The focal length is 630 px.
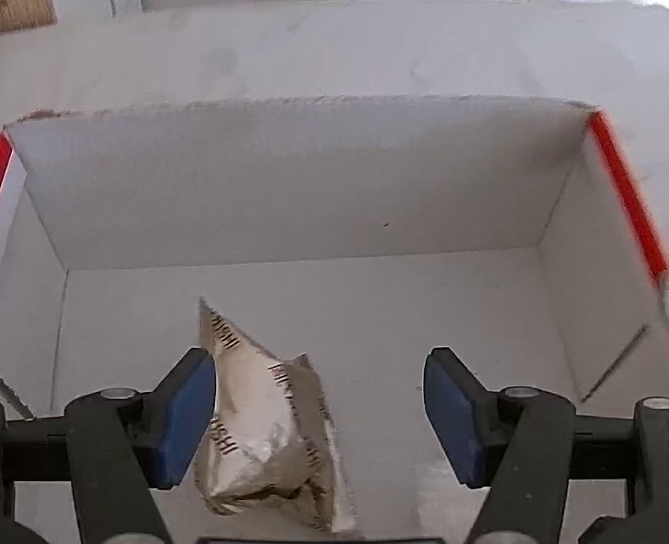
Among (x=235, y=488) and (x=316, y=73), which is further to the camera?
(x=316, y=73)

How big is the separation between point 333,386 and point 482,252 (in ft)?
0.39

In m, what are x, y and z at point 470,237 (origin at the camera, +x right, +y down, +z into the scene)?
(0.075, -0.019, 0.346)

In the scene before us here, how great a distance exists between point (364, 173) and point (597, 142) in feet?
0.37

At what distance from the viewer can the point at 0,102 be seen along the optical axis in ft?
1.39

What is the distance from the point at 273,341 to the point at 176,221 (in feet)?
0.26

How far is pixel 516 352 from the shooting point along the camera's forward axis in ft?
1.06

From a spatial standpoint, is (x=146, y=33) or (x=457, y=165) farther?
(x=146, y=33)

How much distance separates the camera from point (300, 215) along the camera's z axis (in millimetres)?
322

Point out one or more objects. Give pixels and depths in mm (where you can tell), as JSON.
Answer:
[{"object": "open cardboard box", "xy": [311, 189], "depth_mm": 308}, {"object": "silver snack packet", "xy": [264, 423]}]

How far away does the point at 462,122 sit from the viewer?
279mm

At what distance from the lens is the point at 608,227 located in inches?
10.57

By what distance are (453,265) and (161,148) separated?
171 mm

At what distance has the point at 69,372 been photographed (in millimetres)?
307

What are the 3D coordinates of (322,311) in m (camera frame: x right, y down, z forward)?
(-0.006, 0.021, 0.335)

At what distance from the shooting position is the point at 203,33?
472mm

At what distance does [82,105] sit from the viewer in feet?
1.39

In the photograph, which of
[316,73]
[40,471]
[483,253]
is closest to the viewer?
[40,471]
